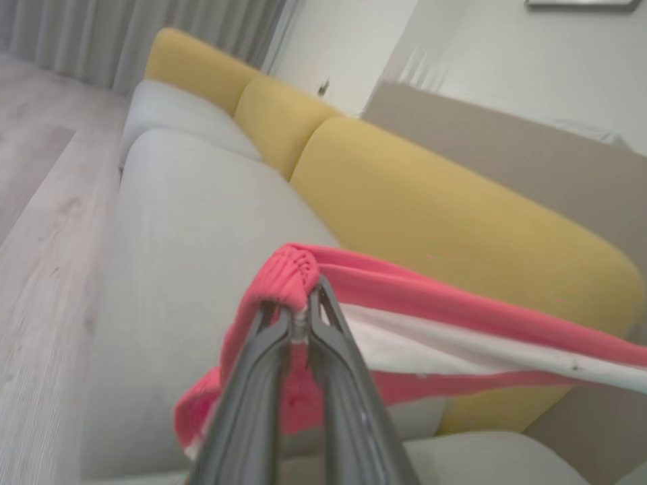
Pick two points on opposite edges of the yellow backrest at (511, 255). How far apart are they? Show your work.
Actual size: about 112.3 cm
Endpoints: (299, 159), (639, 314)
Size in the image = sqrt((639 - 299)^2 + (314 - 159)^2) = 374 px
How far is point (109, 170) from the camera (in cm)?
147.0
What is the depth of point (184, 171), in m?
0.841
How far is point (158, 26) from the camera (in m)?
2.619
